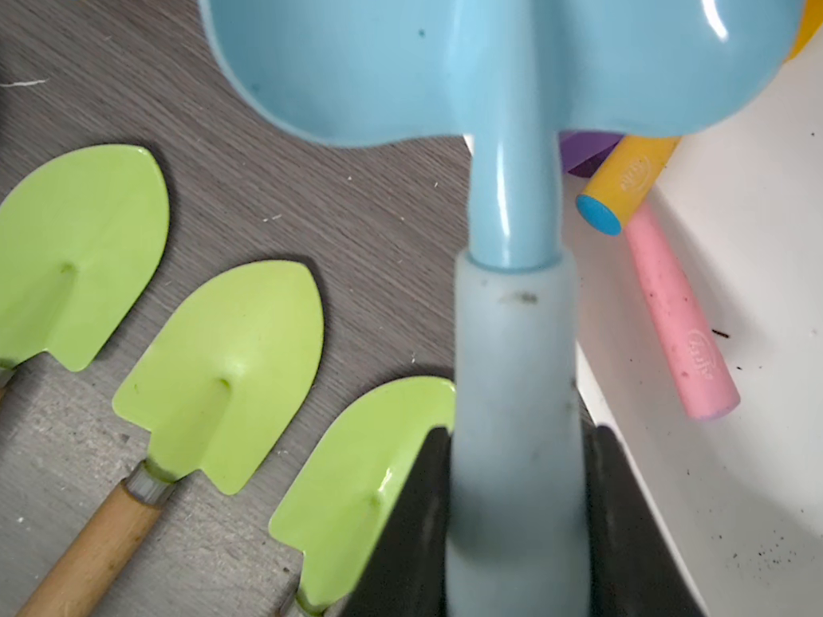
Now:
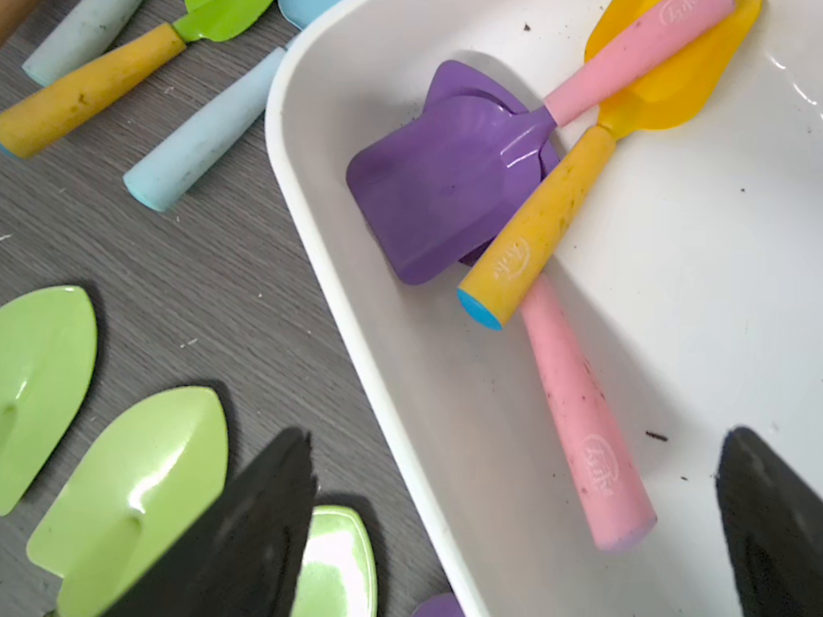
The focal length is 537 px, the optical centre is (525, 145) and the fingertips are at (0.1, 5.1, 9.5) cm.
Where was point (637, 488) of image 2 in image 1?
[727, 374]
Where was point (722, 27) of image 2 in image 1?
out of view
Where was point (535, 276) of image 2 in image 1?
[647, 191]
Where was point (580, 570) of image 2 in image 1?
[652, 435]
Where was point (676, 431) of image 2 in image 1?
[740, 331]
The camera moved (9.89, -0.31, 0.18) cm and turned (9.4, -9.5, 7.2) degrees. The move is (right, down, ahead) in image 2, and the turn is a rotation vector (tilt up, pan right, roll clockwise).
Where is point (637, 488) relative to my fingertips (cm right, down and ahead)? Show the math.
Same point in image 1: (727, 374)
Lens distortion: small
Corrected for the turn = (727, 374) rotated by (-9.4, 9.5, -7.2) degrees = (901, 475)
Disparity in x = 901 − 637 = 264 px
Pixels from centre = 901 − 525 = 376 px
Depth = (focal length × move right − pixels from centre × move ahead) / disparity = (537 × 9.89 − 376 × 0.18) / 264 = (5310.93 − 67.68) / 264 = 5243.25 / 264 = 19.9 cm
Right of the camera ≈ 4.2 cm
Down from the camera ≈ 11.9 cm
From the fingertips = (right, down, depth) − fingertips = (4.2, 11.9, 19.9) − (0.1, 5.1, 9.5) = (4.1, 6.8, 10.4) cm
Between the fingers? no
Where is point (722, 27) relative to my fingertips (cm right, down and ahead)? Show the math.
Same point in image 1: out of view, so can't triangulate
Depth ≈ 25.7 cm
Right of the camera ≈ 9.5 cm
Down from the camera ≈ -5.3 cm
From the fingertips = (right, down, depth) − fingertips = (9.5, -5.3, 25.7) − (0.1, 5.1, 9.5) = (9.4, -10.4, 16.2) cm
Between the fingers? no
